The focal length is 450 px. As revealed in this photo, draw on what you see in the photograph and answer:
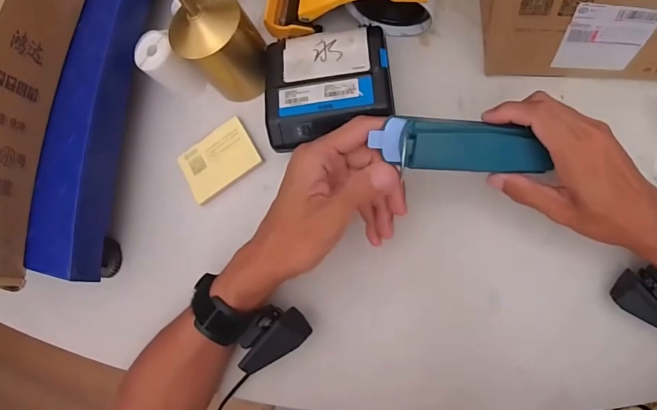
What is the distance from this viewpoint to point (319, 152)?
0.298m

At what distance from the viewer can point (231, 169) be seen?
0.416 meters

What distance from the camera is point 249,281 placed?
322 mm

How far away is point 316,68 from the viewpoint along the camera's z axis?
14.40 inches

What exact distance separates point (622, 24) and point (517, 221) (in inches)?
7.34

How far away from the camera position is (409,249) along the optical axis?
0.386 meters

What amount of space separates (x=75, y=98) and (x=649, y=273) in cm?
53.3

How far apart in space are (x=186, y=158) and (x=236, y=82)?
0.090m

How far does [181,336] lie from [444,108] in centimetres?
30.1

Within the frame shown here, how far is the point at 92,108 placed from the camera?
35.9 cm

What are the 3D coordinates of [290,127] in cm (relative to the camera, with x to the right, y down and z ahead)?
(-3.2, -6.4, 36.9)

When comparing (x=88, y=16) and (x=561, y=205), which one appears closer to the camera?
(x=561, y=205)

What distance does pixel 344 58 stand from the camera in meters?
0.363

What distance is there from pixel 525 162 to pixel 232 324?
0.249 metres

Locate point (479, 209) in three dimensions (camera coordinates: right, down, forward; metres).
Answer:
(0.129, 0.006, 0.370)

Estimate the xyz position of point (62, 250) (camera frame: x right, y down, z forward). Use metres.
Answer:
(-0.234, 0.047, 0.344)

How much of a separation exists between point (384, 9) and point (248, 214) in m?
0.229

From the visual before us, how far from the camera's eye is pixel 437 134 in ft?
0.955

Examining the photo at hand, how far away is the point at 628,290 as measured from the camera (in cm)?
30.2
